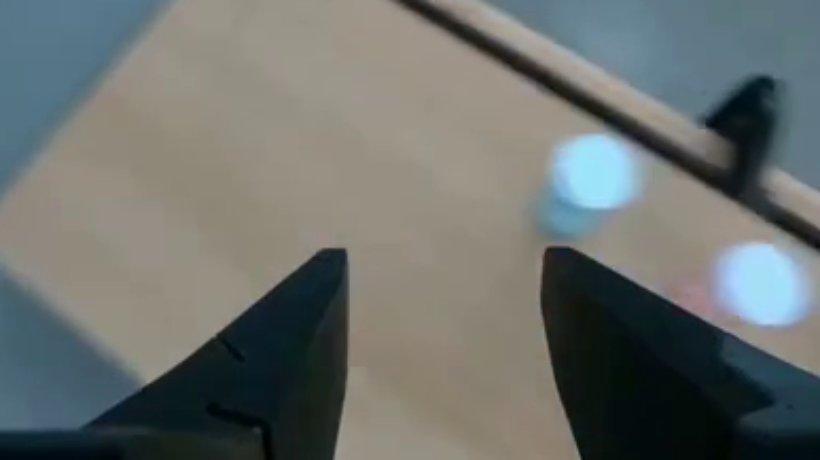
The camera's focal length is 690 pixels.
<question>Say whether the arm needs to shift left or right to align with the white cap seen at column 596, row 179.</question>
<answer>right</answer>
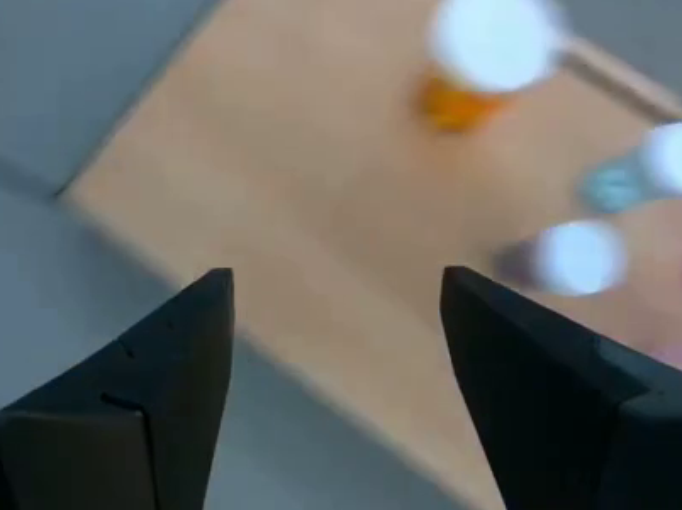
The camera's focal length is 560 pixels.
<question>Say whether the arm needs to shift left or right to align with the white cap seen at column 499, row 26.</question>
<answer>right</answer>
